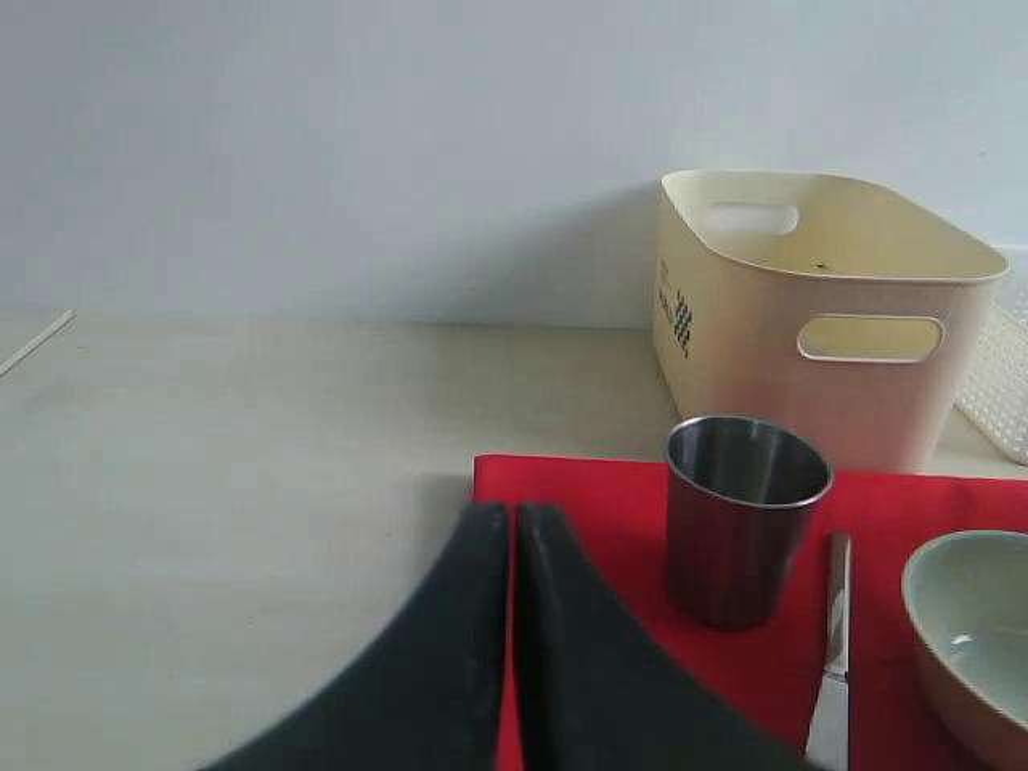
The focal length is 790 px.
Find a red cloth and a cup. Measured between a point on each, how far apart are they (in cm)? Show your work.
Red cloth: pixel (765, 670), depth ≈ 36.1 cm
Cup: pixel (747, 482), depth ≈ 42.2 cm
Difference in the image plane ≈ 7.5 cm
Depth difference = 42.2 - 36.1 = 6.1 cm
Total distance = √(difference in the image plane² + depth difference²) = √(7.5² + 6.1²) = 9.7 cm
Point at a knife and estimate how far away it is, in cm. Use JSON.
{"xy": [829, 723], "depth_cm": 33.2}
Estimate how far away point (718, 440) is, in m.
0.42
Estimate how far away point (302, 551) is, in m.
0.43
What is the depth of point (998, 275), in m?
0.46
